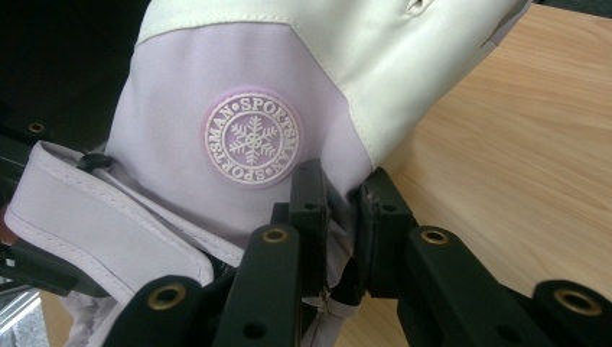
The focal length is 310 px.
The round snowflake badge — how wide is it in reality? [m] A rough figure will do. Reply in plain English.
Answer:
I'd estimate 0.03 metres.
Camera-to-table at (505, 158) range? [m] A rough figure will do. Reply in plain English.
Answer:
Roughly 0.26 metres.
